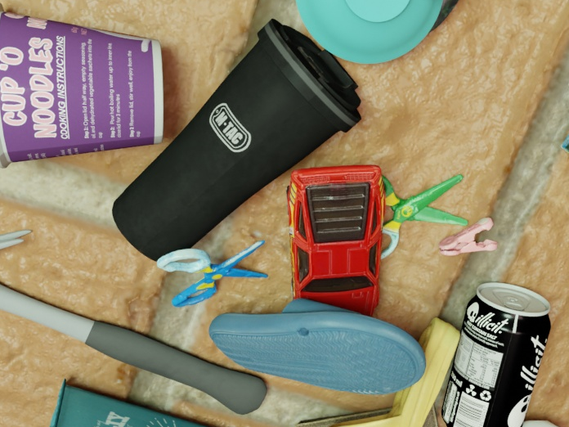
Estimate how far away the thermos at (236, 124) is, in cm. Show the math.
Edges: (329, 53), (153, 259)
Actual size across the view ≈ 22.5 cm
Size in pixels = sqrt((329 - 153)^2 + (259 - 53)^2) = 271 px
Focal length ≈ 750 px
Distance = focal length * actual size / size in pixels = 750 * 22.5 / 271 = 62.3 cm
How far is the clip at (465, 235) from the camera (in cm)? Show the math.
Edges: (439, 252), (496, 242)
Actual size across the view ≈ 5.4 cm
Size in pixels = sqrt((496 - 439)^2 + (252 - 242)^2) = 58 px
Distance = focal length * actual size / size in pixels = 750 * 5.4 / 58 = 69.8 cm
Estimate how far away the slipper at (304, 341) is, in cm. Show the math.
Edges: (212, 321), (424, 373)
Actual size across the view ≈ 19.5 cm
Size in pixels = sqrt((424 - 212)^2 + (373 - 321)^2) = 218 px
Distance = focal length * actual size / size in pixels = 750 * 19.5 / 218 = 67.1 cm
